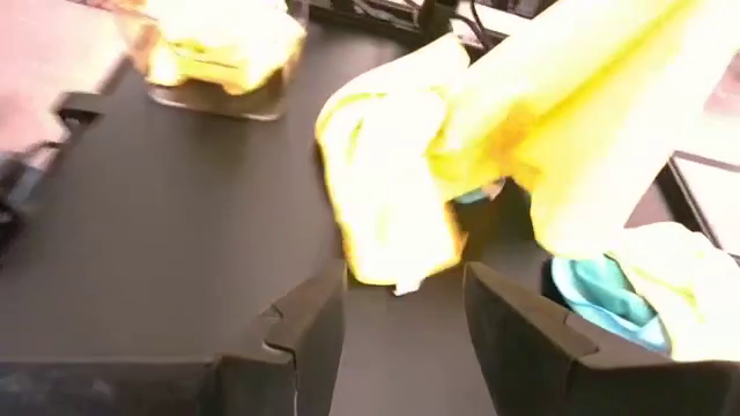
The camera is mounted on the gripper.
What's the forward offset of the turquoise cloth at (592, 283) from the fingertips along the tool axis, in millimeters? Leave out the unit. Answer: 231
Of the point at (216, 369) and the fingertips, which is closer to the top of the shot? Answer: the fingertips
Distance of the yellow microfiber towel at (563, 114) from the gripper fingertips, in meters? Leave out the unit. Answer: 0.257
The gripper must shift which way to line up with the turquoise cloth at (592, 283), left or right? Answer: right
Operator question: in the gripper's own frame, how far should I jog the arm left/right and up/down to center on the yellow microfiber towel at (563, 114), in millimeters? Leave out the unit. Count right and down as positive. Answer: 143, -23
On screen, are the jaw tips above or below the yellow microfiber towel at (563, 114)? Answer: below
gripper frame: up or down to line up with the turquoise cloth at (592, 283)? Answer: down
